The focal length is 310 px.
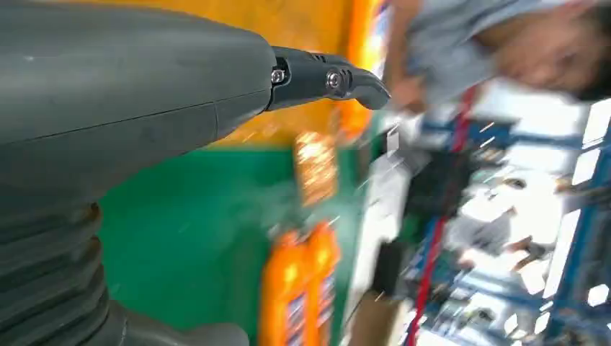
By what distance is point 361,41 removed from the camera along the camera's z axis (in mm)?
546
